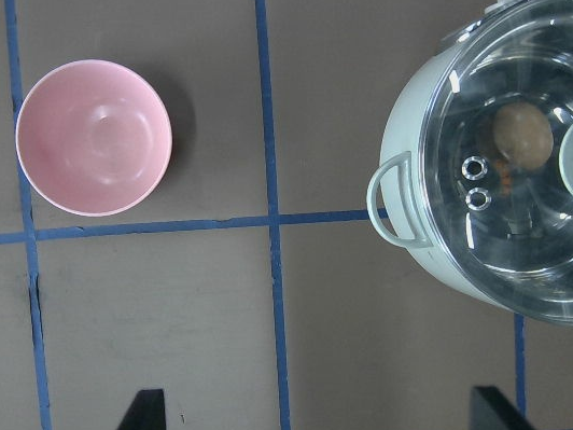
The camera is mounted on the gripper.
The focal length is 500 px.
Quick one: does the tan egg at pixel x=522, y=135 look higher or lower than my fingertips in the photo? Higher.
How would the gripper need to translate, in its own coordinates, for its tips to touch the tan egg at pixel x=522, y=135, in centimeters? 19.2 cm right, then 10.1 cm up, then 26.1 cm forward.
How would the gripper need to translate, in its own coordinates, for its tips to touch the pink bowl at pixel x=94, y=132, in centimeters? 18.6 cm left, then 10.8 cm up, then 32.8 cm forward.
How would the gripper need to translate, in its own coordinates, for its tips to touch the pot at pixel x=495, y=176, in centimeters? 17.6 cm right, then 6.7 cm up, then 27.4 cm forward.
